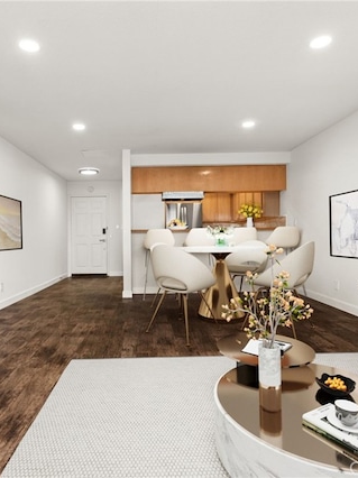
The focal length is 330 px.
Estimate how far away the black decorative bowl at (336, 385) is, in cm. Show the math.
Endpoints: (316, 380), (355, 384)
Actual size ≈ 18.3 cm
Size in pixels = √((355 - 316)² + (384 - 380)²) = 39 px
Depth = focal length · actual size / size in pixels = 330 · 18.3 / 39 = 154.8 cm
